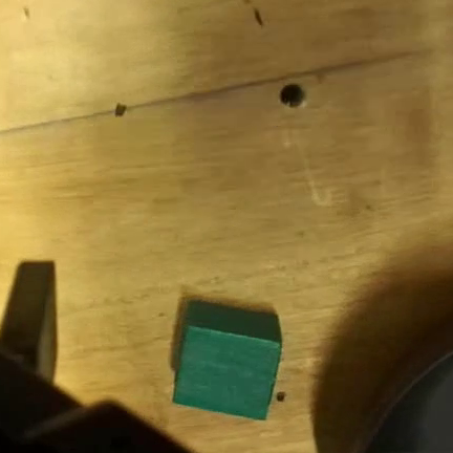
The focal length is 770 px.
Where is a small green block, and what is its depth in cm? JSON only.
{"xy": [232, 337], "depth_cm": 36.2}
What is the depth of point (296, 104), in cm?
34.9
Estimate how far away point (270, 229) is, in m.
0.366
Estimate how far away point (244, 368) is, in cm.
36.5
